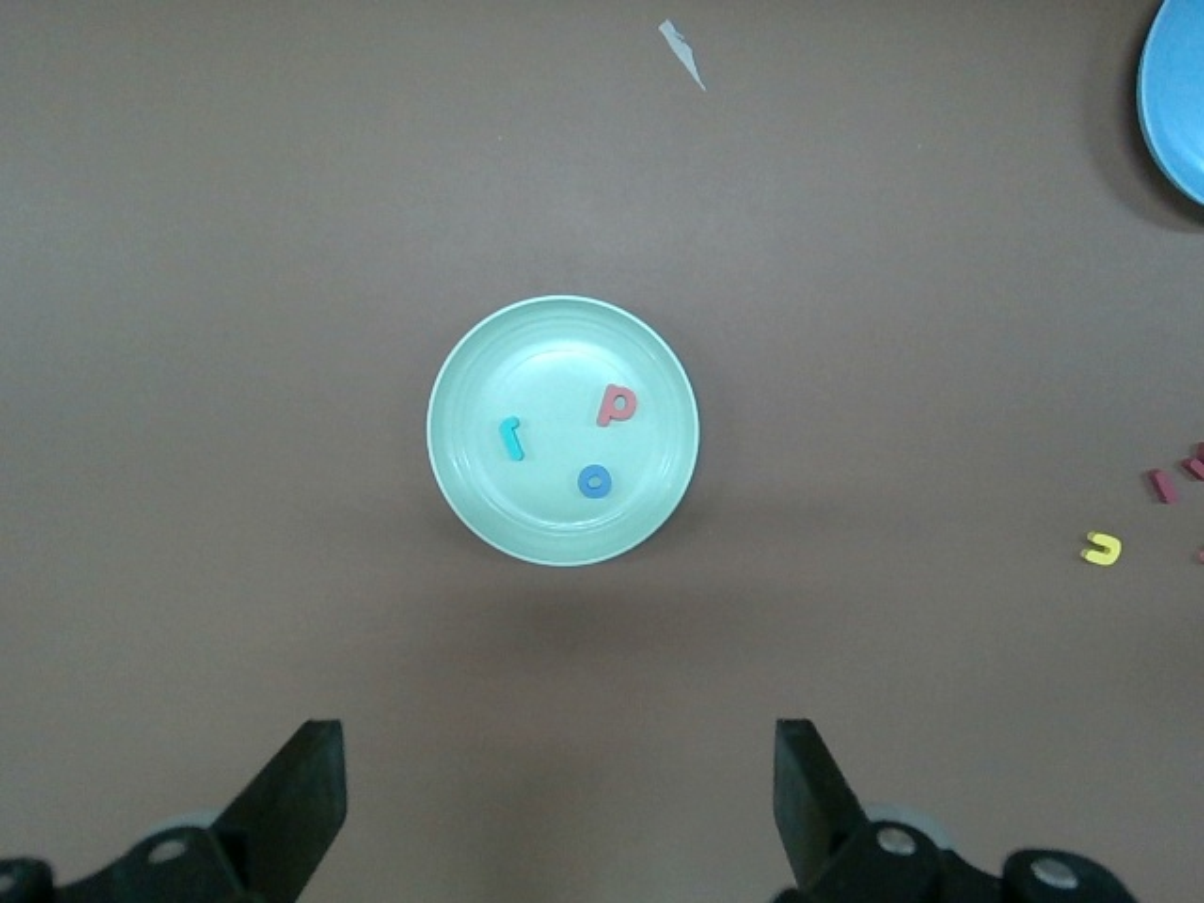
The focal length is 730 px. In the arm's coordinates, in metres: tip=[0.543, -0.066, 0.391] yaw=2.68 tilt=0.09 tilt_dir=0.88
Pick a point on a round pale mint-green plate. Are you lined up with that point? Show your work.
Round pale mint-green plate: at (537, 362)
Going straight down, the gripper lands at: (605, 449)
Gap right in the picture: about -0.050 m
Gap up in the picture: about 0.066 m
Picture right, in the arm's axes = (cos(yaw), sin(yaw)) = (cos(2.68), sin(2.68)) = (-0.895, 0.445)
Picture up, in the arm's axes = (-sin(yaw), cos(yaw)) = (-0.445, -0.895)
Move = gap right * picture right + gap up * picture up = -0.050 * (-0.895, 0.445) + 0.066 * (-0.445, -0.895) = (0.015, -0.081) m
New position = tip + move = (0.543, -0.066) + (0.015, -0.081) = (0.558, -0.147) m
Distance to move = sqrt(0.015^2 + (-0.081)^2) = 0.082 m
Lined up (within 0.02 m)? 0.082 >= 0.02, so no
